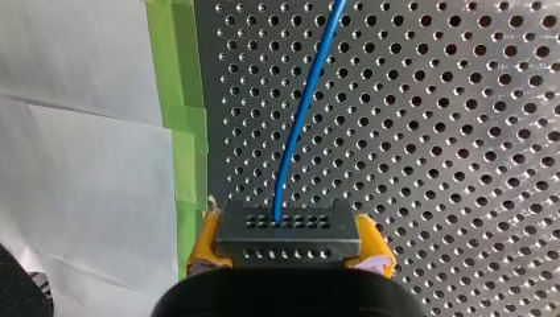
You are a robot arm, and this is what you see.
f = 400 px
Depth of the surface at <82, 139> from the viewer? Give it in cm.
46.0
Depth of the surface at <317, 37> from the viewer? Give it in cm.
32.7
Depth of the surface at <21, 260> from the viewer? Give it in cm.
62.6
Depth of the surface at <74, 159> from the viewer? Give it in cm.
48.0
Depth of the surface at <151, 246> from the viewer? Give it in cm.
48.9
